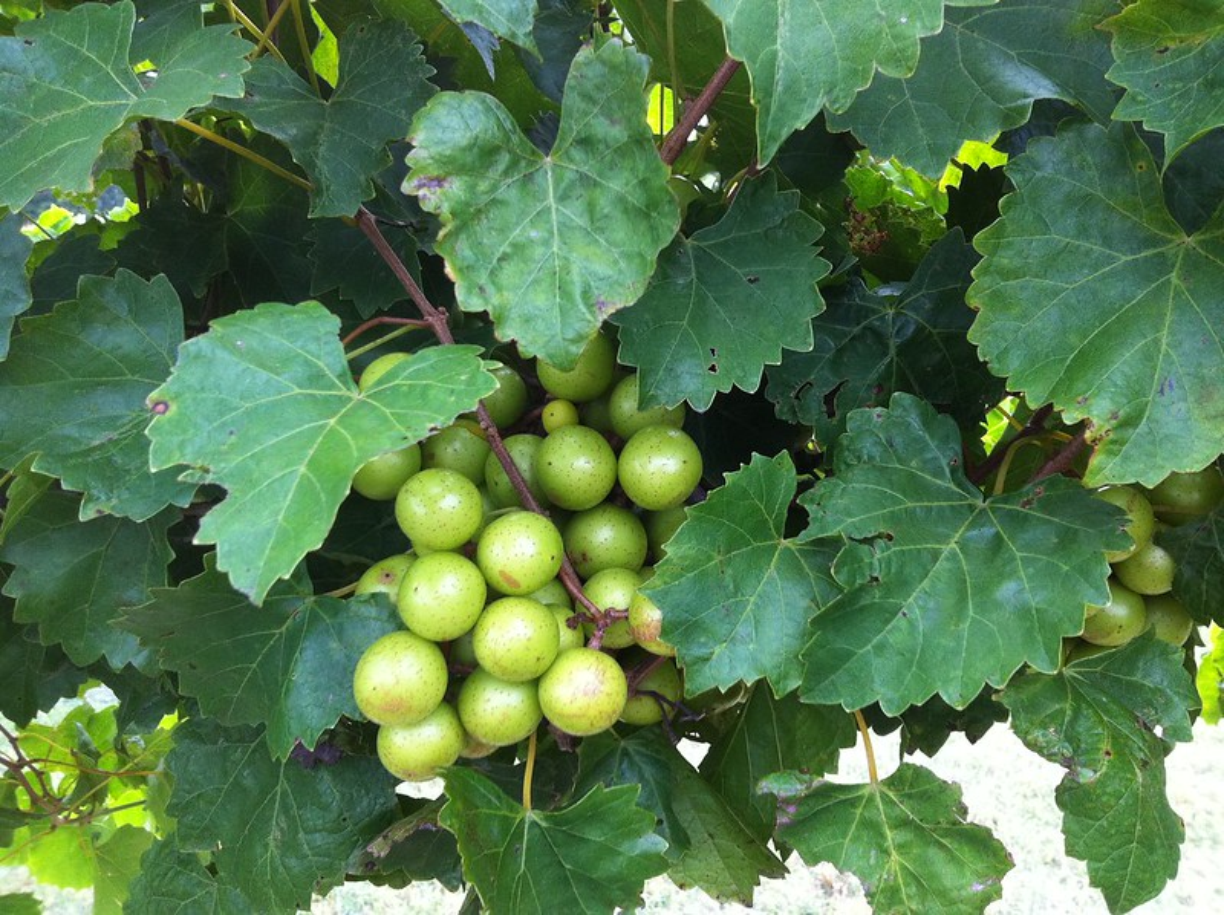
measured depth of the muscadine grape @ (400, 678): 16.2 inches
true length of the grape leaf @ (292, 427): 3.2 inches
required jaw opening for the muscadine grape @ (400, 678): 1.0 inches
the bunch of green grapes @ (513, 569) width, estimated: 3.8 inches
